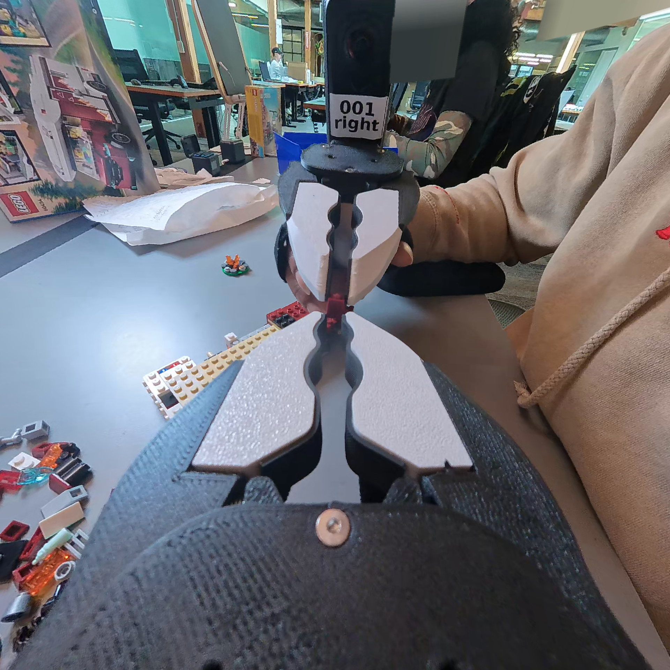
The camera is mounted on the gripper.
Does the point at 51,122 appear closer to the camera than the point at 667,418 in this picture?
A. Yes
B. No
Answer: B
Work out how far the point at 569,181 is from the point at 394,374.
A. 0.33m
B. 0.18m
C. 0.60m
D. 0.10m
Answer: A
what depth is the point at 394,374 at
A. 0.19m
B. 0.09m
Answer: B
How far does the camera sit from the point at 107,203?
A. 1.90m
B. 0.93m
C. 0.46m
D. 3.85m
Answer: C
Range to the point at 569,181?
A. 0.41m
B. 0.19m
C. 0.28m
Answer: C
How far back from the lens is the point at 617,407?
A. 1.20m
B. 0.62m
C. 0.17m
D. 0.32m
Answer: C
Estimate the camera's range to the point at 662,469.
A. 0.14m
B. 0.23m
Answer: A
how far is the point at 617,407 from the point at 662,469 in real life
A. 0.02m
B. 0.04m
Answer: B
